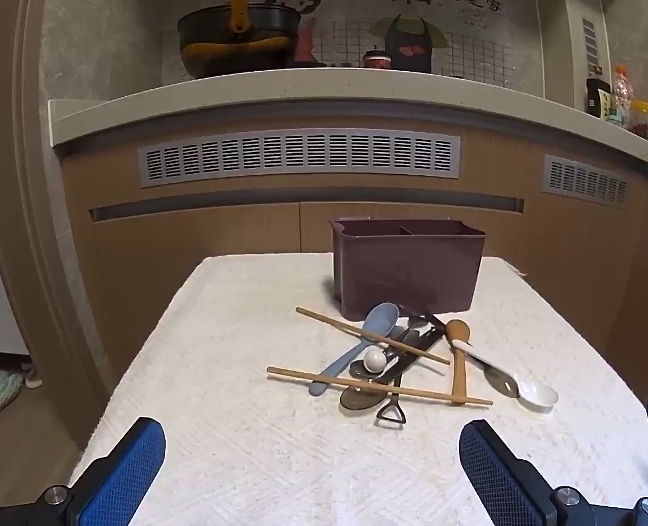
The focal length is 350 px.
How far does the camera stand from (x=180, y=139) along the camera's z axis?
1.878ft

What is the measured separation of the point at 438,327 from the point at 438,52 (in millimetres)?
1052

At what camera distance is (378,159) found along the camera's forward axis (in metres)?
0.593

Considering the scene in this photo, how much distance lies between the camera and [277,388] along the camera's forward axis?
29.7 cm

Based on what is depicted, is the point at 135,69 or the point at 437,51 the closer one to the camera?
the point at 135,69

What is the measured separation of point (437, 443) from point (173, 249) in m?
0.588

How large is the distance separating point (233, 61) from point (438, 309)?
68.5 centimetres

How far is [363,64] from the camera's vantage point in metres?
1.025

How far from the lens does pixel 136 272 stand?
25.94 inches

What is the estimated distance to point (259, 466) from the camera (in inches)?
8.40

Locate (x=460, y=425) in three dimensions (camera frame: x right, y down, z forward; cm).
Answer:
(11.5, 12.9, 24.8)

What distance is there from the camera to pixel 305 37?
3.241ft

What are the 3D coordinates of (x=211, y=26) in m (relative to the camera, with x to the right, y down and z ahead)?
(-0.238, -0.543, 0.619)

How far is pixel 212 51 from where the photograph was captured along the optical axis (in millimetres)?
659

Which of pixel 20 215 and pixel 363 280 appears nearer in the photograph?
pixel 363 280

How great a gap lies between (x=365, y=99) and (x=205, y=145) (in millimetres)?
288

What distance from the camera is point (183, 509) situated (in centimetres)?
17.2

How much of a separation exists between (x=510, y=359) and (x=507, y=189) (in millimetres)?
403

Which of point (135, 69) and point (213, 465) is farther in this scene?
point (135, 69)

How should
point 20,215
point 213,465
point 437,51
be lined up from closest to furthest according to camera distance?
1. point 213,465
2. point 20,215
3. point 437,51

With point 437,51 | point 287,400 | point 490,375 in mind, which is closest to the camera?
point 287,400

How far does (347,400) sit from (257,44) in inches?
29.45

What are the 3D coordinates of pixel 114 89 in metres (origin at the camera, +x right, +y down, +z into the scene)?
(-0.552, -0.499, 0.739)
